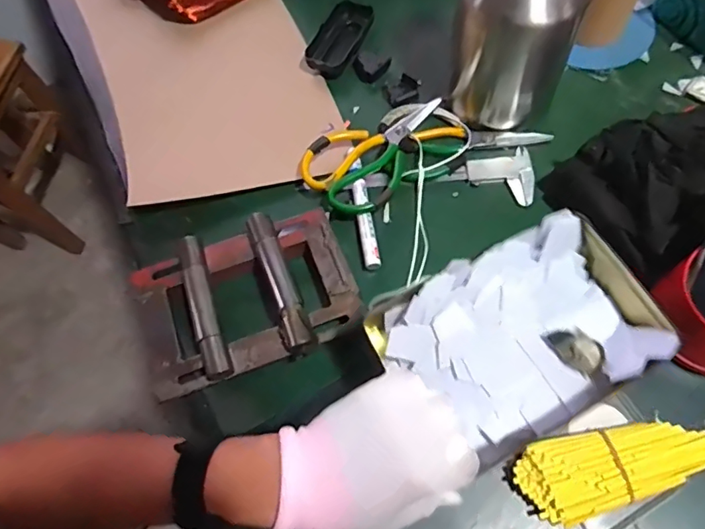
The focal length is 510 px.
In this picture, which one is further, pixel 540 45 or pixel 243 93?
pixel 243 93

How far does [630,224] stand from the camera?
47.2 centimetres

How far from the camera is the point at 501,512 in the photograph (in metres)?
0.421

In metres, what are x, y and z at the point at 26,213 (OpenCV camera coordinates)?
(-0.820, -0.129, 1.321)

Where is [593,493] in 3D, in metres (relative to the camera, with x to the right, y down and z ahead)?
(0.191, 0.181, 0.400)

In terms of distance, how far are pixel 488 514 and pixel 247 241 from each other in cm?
32.6

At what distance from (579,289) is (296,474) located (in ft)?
0.923

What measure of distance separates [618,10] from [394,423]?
0.548 metres

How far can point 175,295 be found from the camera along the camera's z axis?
499 mm

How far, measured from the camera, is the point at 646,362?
0.382 metres

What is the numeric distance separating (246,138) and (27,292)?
3.780ft

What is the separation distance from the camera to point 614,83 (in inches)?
23.80

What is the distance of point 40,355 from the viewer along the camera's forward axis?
140.4 cm

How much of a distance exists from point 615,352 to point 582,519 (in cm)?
13.3

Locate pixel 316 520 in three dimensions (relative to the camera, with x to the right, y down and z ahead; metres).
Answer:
(-0.023, 0.163, 0.328)

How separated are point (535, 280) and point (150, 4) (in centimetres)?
64.2

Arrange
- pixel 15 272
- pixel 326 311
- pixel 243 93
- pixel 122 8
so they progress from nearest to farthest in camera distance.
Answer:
pixel 326 311 < pixel 243 93 < pixel 122 8 < pixel 15 272

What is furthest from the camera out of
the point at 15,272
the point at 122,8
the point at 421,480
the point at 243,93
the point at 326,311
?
the point at 15,272

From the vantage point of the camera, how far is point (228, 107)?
692mm

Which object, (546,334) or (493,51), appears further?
(493,51)

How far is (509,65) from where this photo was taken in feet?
1.696

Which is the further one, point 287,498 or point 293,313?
point 293,313

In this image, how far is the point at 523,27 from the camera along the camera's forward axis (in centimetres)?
47.6
